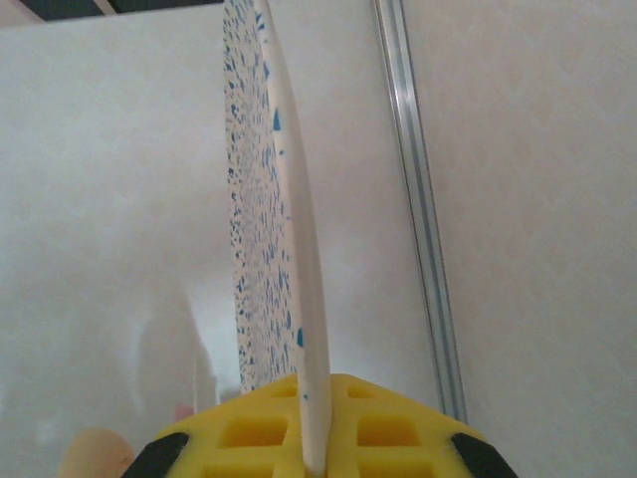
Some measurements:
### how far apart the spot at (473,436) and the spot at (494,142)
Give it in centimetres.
Around 42.9 centimetres

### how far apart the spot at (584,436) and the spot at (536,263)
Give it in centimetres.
Around 18.8 centimetres

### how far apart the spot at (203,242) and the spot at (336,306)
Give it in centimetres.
Around 22.7 centimetres

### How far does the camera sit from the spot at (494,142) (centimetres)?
Around 43.1 centimetres

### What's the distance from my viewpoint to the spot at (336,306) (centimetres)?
Around 62.1 centimetres

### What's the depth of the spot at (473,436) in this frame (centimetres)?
Around 6.3 centimetres

